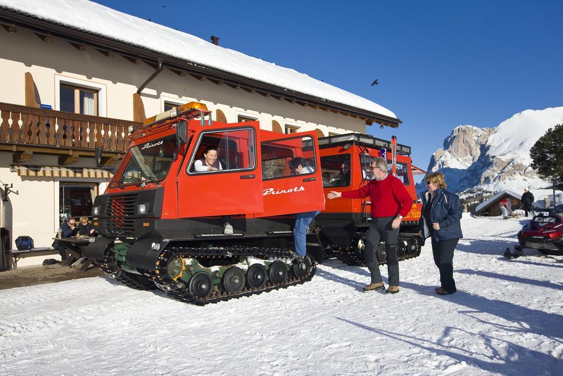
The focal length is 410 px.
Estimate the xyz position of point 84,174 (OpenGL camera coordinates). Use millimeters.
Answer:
(-5592, 375, -11664)

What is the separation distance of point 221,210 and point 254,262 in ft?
3.62

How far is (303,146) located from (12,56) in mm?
8544

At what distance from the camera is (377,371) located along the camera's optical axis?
133 inches

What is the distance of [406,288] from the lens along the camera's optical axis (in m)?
6.61

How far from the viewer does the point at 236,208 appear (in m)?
6.14

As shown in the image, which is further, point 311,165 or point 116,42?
point 116,42

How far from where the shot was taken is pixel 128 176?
663 centimetres

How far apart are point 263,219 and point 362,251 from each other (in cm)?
293

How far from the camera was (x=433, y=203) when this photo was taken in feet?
20.2

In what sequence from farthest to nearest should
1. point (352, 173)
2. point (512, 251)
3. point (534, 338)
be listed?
point (512, 251) > point (352, 173) > point (534, 338)

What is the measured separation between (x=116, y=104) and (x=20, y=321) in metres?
8.71

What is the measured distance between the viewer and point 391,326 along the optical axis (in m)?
4.59

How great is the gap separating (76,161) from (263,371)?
32.4 ft

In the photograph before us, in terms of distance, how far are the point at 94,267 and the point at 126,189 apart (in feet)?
15.4

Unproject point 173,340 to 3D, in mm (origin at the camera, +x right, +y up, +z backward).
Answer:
(-1156, -1629, -4387)

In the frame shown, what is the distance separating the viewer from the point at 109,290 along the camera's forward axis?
284 inches

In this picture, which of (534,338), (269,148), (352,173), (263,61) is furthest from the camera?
(263,61)

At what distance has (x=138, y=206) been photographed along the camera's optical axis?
5.76 meters

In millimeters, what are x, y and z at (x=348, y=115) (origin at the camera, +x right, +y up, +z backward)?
(3399, 3664, -20859)

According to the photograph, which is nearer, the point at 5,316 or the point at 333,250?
the point at 5,316

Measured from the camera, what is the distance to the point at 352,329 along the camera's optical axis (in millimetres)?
4547

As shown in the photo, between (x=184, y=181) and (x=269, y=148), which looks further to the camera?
(x=269, y=148)
